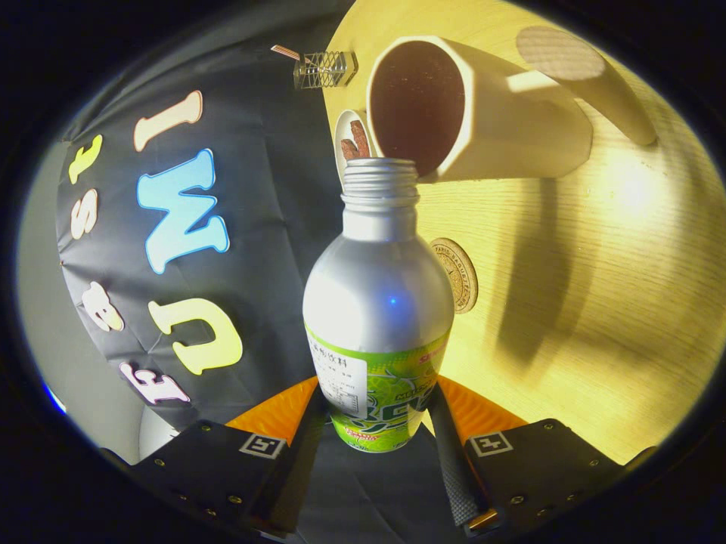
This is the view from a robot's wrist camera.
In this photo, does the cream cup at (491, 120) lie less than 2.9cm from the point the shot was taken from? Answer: No
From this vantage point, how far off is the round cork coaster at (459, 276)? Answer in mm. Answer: About 261mm
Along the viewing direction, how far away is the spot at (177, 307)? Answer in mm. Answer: About 593mm
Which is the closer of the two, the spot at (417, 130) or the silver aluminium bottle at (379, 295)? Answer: The silver aluminium bottle at (379, 295)
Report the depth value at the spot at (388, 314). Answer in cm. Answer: About 8cm
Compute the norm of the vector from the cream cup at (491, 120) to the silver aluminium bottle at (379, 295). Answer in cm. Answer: About 7cm
